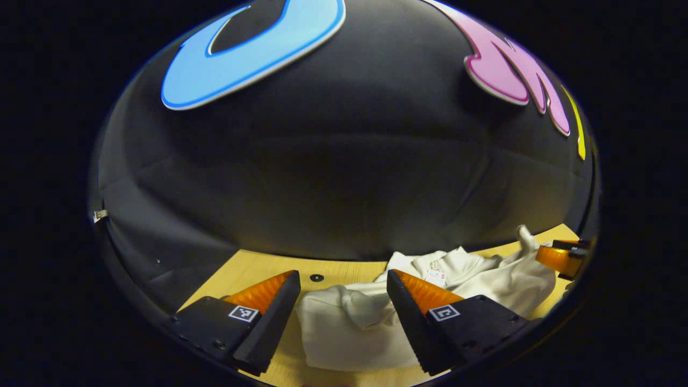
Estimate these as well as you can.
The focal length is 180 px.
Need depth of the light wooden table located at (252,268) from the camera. Roughly 30.1 cm from the viewpoint.
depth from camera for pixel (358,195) It's roughly 19.9 cm from the lens.
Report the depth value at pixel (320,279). I'd say 27.9 cm.
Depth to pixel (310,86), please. 12.2 cm or so.
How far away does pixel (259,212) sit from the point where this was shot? It's 24.3 cm away.
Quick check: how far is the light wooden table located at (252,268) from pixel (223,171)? It comes to 24.0 cm.
